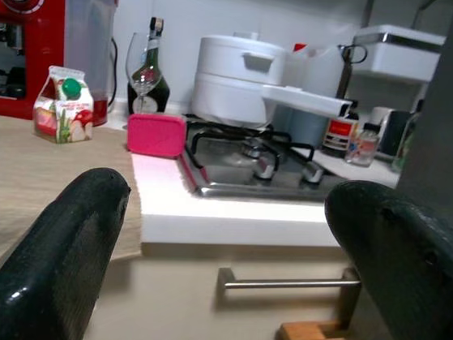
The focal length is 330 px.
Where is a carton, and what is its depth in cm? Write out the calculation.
Position in the image: (64, 106)
Edges: (61, 143), (65, 68)
Size in the image = sqrt((65 - 61)^2 + (143 - 68)^2) = 75 px
Actual size ≈ 12.3 cm
Distance = focal length * actual size / size in the image = 330 * 12.3 / 75 = 54.1 cm
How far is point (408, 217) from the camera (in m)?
0.07
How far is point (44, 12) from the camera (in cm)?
56.9
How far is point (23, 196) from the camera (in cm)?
32.7
